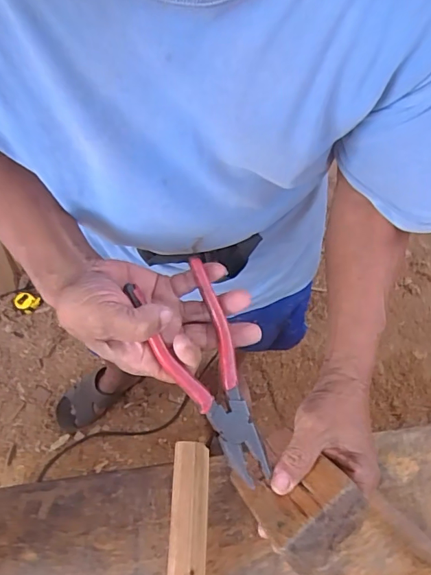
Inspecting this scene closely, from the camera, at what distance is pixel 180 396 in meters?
1.287

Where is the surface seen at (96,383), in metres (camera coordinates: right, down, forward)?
(-0.328, 0.266, 1.251)

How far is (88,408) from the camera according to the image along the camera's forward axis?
124.2cm

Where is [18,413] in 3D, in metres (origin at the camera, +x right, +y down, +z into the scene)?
(-0.560, 0.358, 1.289)

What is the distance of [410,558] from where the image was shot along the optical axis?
0.578 m

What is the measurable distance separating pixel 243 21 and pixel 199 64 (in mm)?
35

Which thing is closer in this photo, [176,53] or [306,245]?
[176,53]

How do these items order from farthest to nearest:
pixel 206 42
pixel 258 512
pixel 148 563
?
pixel 148 563 → pixel 258 512 → pixel 206 42

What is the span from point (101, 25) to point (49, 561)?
62.9cm

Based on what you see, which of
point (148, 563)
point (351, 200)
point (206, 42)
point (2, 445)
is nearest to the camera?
point (206, 42)

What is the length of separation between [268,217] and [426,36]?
0.248 metres

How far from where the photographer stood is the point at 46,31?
24.1 cm

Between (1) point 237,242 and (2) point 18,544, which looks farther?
(2) point 18,544

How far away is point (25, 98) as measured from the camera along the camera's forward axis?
0.938 ft

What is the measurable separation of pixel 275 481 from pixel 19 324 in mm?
1221

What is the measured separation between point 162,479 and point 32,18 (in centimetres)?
56.3

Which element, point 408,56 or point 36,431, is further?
point 36,431

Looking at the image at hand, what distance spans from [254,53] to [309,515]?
312 mm

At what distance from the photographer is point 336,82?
0.908ft

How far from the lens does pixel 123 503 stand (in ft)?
2.042

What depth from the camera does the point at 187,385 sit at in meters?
0.371

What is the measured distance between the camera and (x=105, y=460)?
122.1 centimetres

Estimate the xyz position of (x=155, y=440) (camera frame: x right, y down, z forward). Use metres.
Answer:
(-0.165, 0.420, 1.244)
